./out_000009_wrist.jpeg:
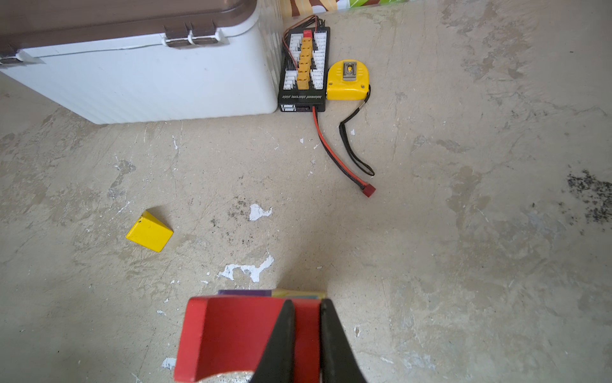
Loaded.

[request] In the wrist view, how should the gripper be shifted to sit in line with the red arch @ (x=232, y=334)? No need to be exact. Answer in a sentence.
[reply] Go 3 cm to the left and 1 cm down.
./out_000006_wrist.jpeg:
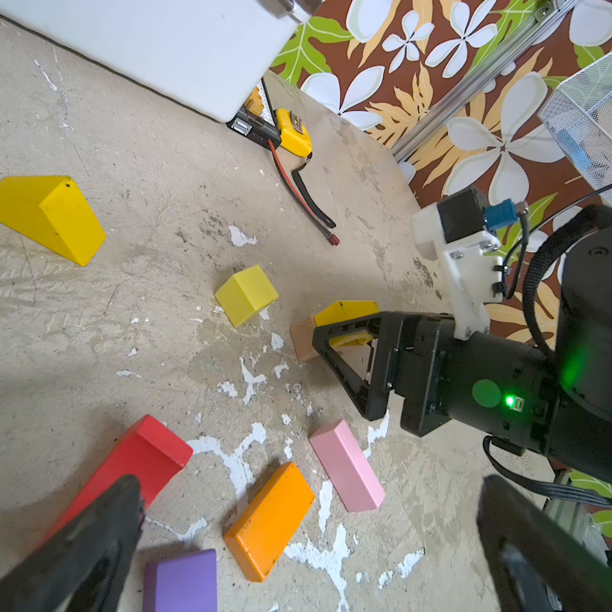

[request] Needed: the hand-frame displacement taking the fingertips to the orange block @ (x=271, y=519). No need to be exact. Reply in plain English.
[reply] Should be 2 cm to the left, 11 cm down and 7 cm forward.
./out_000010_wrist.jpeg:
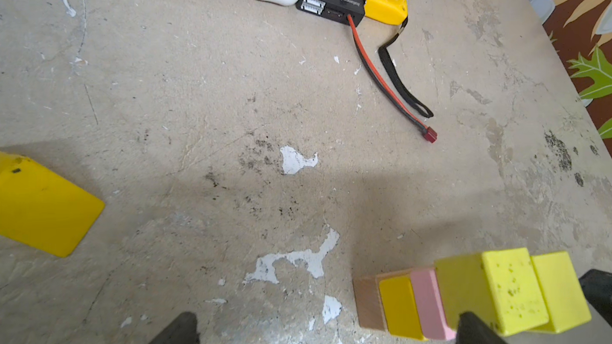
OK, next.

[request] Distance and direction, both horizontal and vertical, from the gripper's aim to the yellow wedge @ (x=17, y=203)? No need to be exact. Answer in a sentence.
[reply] Jog 13 cm to the left and 2 cm up.
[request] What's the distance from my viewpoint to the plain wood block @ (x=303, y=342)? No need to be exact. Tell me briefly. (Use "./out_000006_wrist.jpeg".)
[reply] Somewhere near 29 cm.
